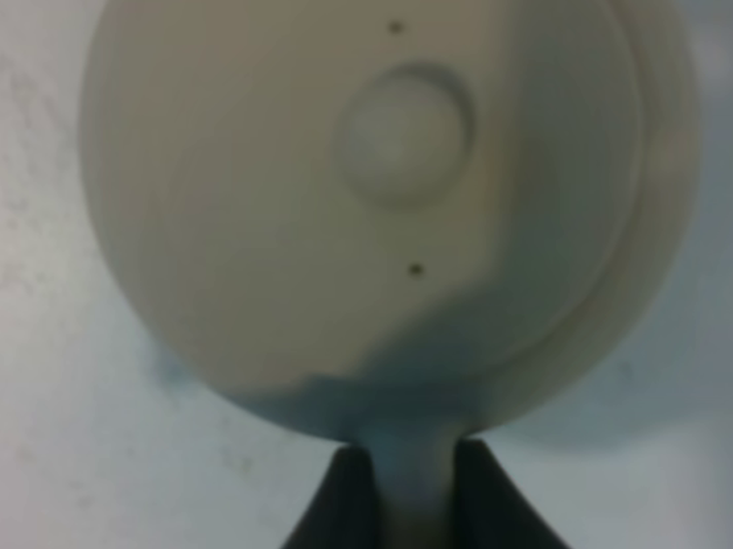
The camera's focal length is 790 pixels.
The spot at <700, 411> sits 18cm from the camera.
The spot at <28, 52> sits 15cm from the camera.
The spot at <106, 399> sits 17cm from the camera.
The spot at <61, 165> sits 16cm from the camera.
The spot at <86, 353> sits 16cm from the camera.
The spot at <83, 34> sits 15cm from the camera.
